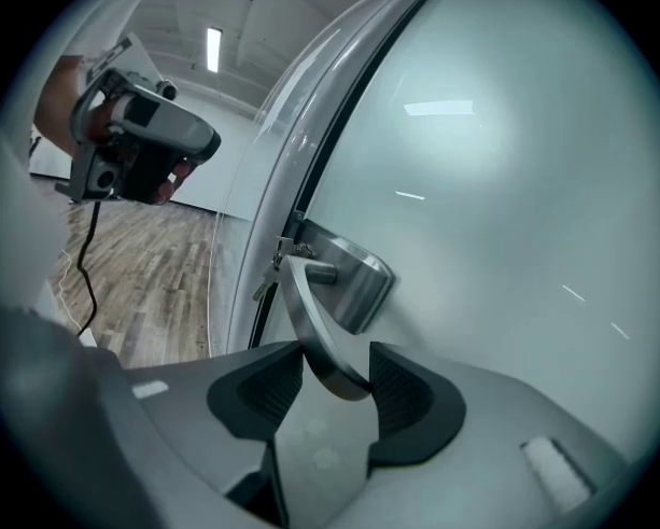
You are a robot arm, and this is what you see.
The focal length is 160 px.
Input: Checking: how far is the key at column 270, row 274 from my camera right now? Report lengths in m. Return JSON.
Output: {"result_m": 0.17}
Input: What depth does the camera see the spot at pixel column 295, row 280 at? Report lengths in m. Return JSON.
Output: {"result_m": 0.10}
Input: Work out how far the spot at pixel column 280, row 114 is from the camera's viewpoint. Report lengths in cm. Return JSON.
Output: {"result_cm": 32}
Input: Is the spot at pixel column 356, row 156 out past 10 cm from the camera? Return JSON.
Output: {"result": true}
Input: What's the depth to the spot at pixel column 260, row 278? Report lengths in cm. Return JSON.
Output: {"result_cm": 24}
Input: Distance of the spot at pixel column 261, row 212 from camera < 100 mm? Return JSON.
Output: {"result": false}
